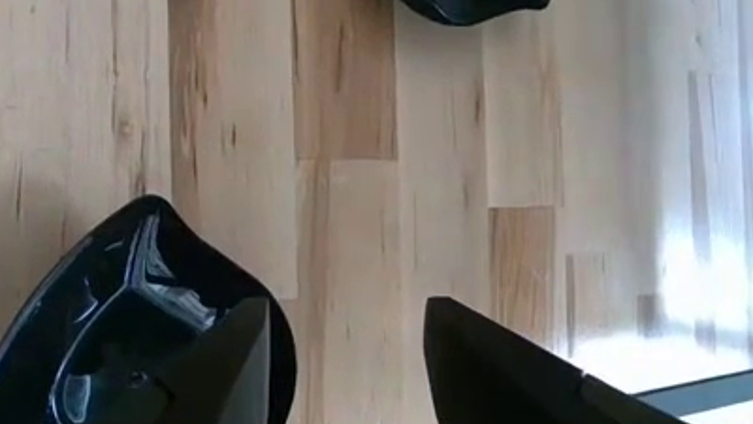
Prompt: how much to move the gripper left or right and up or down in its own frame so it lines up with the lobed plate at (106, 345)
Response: left: 2.7 inches and down: 1.8 inches

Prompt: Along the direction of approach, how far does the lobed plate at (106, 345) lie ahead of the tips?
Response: 2.4 inches

